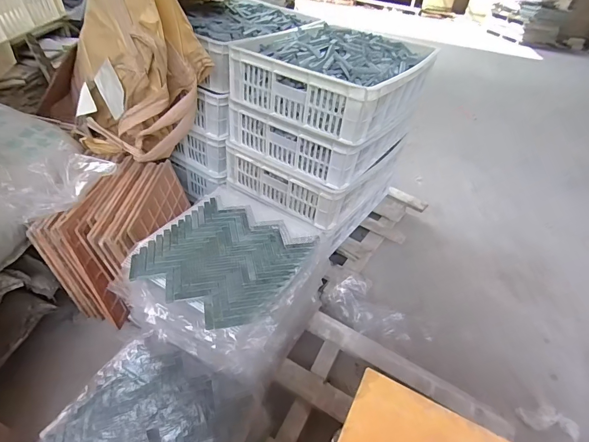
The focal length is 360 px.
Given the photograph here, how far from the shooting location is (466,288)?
1.315 meters

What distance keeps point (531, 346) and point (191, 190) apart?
1255mm

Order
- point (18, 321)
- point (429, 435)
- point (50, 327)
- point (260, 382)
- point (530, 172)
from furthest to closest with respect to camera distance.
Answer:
point (530, 172), point (50, 327), point (18, 321), point (260, 382), point (429, 435)

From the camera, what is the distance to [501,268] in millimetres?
1371

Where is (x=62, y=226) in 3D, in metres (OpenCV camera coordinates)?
(-0.521, 0.012, 0.809)

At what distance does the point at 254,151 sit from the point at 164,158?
0.280 meters

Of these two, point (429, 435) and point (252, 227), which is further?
point (252, 227)

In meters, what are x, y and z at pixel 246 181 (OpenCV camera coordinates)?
(-0.154, -0.127, 1.154)

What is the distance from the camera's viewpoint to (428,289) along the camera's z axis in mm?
1202

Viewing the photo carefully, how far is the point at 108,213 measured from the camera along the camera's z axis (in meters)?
0.896

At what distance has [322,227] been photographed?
1057 mm

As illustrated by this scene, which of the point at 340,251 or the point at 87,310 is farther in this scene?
the point at 340,251

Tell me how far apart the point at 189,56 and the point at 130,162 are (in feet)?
1.153

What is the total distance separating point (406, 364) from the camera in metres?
0.928

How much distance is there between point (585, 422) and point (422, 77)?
3.471 feet

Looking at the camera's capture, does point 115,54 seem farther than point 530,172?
No

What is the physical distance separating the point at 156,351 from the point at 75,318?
418 millimetres

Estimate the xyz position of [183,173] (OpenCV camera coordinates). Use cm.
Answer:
(-40.2, -17.3, 130.9)

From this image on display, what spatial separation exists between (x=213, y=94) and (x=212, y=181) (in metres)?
0.319

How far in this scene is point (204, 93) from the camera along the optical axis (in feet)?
3.350

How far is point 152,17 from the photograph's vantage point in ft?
2.522

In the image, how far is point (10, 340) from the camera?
0.836 meters

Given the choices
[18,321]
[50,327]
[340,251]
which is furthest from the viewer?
[340,251]
